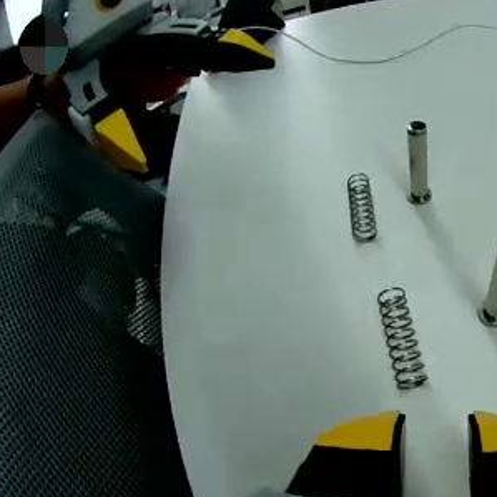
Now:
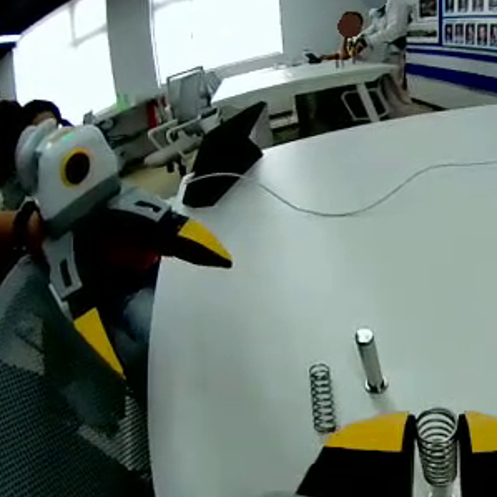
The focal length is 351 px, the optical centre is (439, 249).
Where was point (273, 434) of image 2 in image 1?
[299, 250]
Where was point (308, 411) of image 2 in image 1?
[347, 223]
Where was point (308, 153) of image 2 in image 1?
[331, 18]
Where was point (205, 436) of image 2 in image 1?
[220, 263]
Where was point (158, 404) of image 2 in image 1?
[170, 242]
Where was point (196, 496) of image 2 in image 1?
[205, 331]
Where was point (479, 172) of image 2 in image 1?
out of view
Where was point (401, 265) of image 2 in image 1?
[438, 99]
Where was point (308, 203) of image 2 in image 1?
[336, 52]
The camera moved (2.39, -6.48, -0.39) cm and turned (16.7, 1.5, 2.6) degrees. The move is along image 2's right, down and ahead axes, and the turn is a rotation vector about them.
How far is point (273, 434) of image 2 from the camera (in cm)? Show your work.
Match in image 1: (299, 250)
Lens distortion: too large to triangulate
Depth by eye ≈ 19.9 cm
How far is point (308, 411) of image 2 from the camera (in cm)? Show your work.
Match in image 1: (347, 223)
Lens distortion: too large to triangulate
Depth by eye ≈ 21.8 cm
